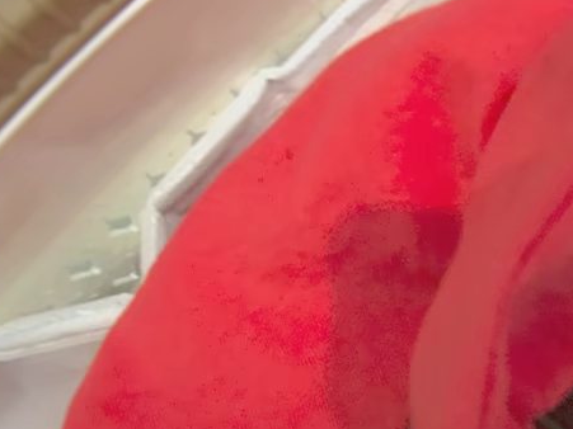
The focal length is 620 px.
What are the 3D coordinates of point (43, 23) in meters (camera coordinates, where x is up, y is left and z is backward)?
(0.038, 0.047, -0.152)

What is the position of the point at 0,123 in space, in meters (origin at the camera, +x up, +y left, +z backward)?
(0.018, 0.059, -0.161)

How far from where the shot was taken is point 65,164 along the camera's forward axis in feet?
0.582

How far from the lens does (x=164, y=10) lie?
0.167m

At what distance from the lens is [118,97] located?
17.5cm

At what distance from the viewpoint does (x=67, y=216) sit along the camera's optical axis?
184mm

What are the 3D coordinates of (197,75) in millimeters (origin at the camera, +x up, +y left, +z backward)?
(35, 21, -183)

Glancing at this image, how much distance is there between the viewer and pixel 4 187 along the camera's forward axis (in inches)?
6.72

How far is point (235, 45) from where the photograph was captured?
18.2 cm

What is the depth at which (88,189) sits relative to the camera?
18.4 cm

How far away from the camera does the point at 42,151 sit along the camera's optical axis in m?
0.172

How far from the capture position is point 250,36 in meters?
0.183
